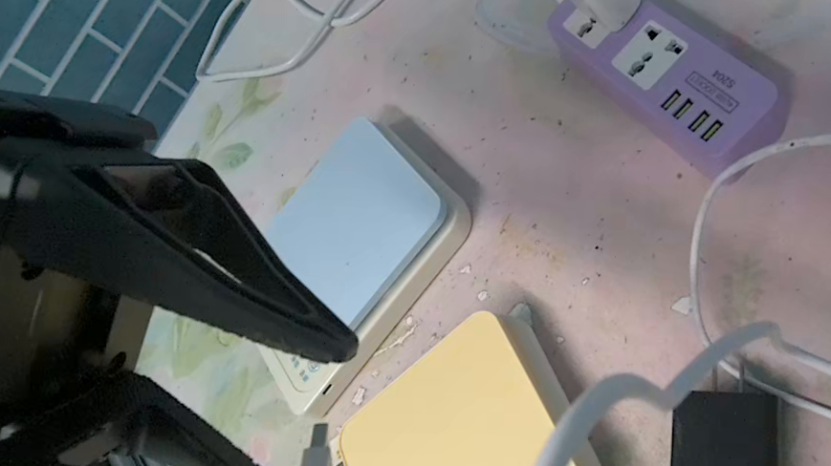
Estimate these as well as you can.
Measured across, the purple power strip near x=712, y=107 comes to 5.9 cm.
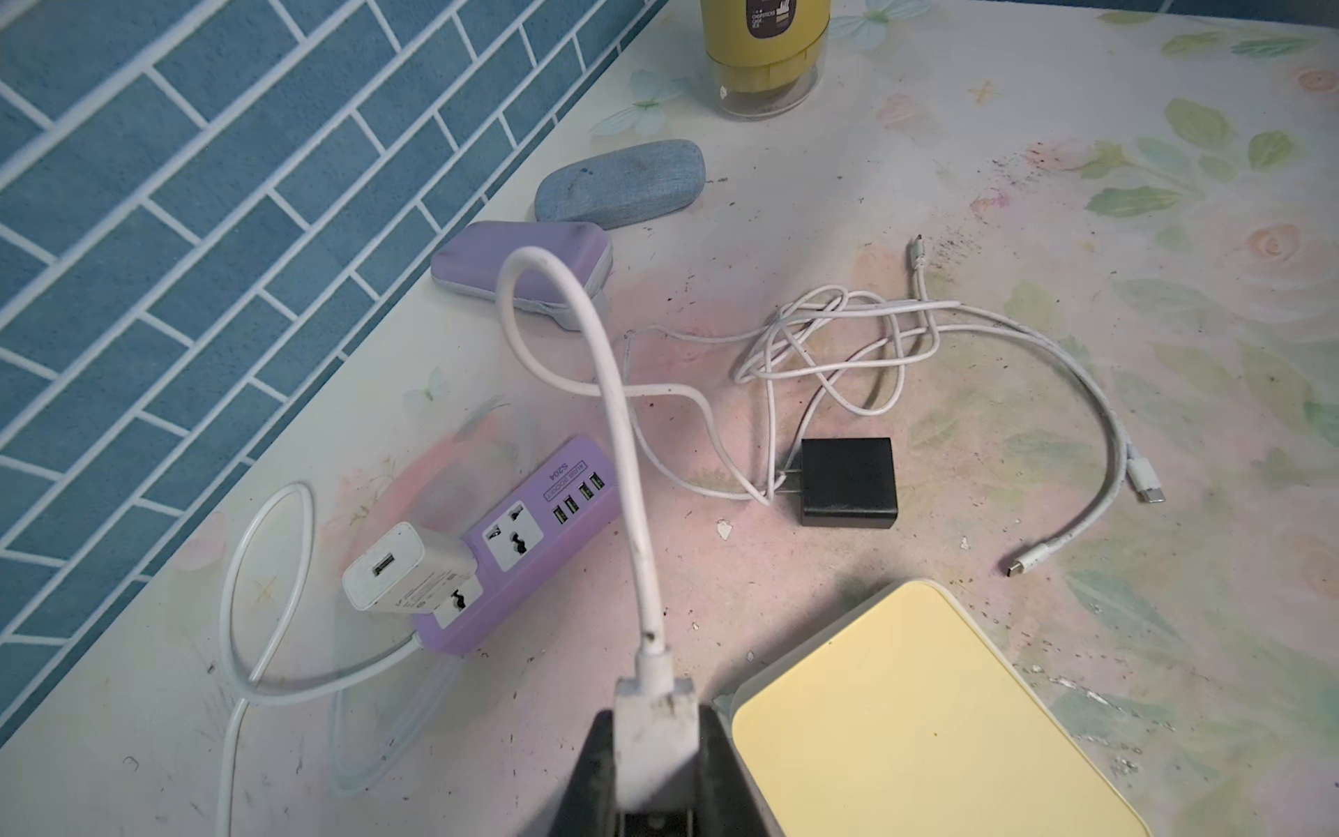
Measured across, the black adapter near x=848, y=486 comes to 5.0 cm.
